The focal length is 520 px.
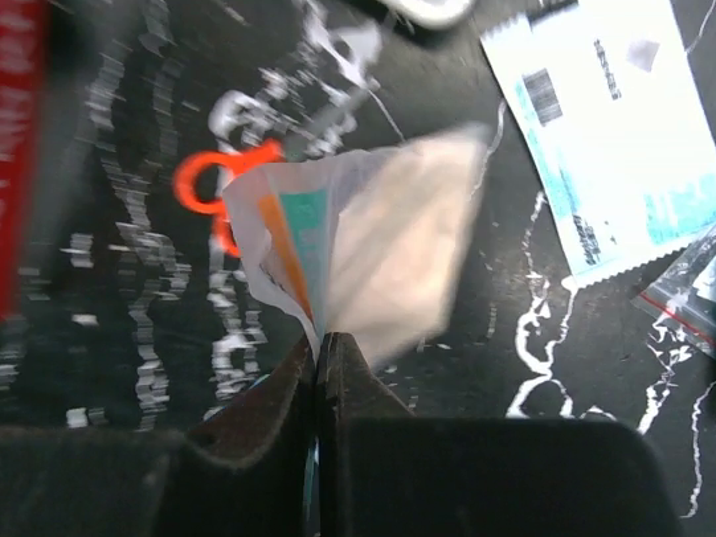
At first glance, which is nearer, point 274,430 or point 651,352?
point 274,430

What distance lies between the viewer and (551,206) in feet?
0.645

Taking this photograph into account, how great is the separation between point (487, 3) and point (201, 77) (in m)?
0.109

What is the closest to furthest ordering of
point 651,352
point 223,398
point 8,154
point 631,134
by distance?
point 8,154, point 631,134, point 651,352, point 223,398

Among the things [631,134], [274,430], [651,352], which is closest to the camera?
[274,430]

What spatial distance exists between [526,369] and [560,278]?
0.138 feet

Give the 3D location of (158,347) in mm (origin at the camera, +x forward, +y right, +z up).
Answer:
(242, -94, -37)

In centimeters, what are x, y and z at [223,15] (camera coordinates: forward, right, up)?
(19.6, -5.1, 9.5)

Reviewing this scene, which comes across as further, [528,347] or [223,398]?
[223,398]

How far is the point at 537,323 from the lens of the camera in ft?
0.697

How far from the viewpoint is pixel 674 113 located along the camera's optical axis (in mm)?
182

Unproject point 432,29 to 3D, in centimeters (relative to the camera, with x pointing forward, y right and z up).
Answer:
(18.7, 2.6, 8.5)

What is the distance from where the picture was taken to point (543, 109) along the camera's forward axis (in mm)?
187

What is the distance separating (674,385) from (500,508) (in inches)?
8.71

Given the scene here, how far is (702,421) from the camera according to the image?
215 millimetres

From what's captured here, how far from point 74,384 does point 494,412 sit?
0.670 feet

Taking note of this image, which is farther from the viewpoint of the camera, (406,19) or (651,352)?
(651,352)

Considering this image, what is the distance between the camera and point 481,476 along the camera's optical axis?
3.1cm

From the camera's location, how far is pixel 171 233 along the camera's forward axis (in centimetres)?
22.4

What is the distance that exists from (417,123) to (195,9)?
9.4cm

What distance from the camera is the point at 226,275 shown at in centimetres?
22.6

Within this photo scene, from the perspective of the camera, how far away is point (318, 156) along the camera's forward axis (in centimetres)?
20.6

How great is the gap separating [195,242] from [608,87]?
0.559 ft
